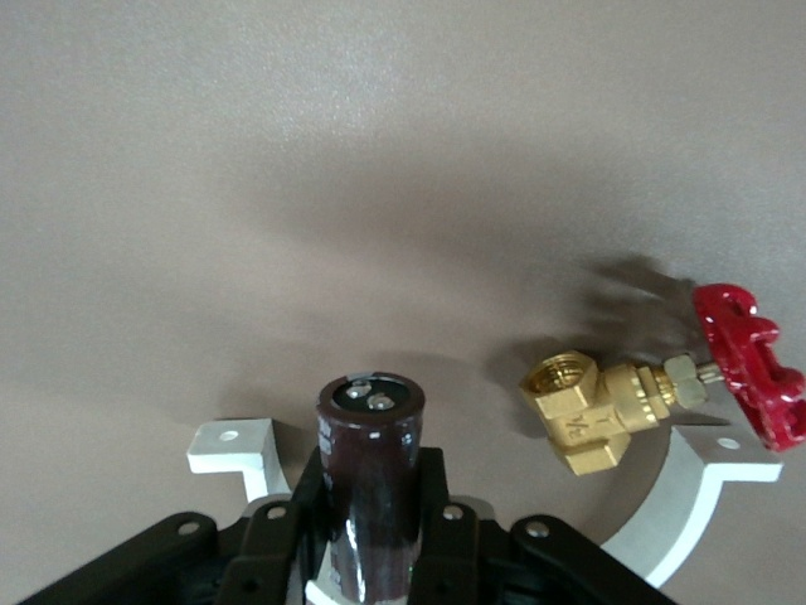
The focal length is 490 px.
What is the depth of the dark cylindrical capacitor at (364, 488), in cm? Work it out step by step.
True size ≈ 2.5 cm
Edge pixels: (326, 488), (418, 488)
Size in the image = 418 - 326 = 92 px
Distance from the camera = focal length · true size / size in the image = 490 · 2.5 / 92 = 13.3 cm
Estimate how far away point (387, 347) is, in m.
0.17
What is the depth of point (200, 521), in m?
0.11
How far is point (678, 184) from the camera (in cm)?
15.6
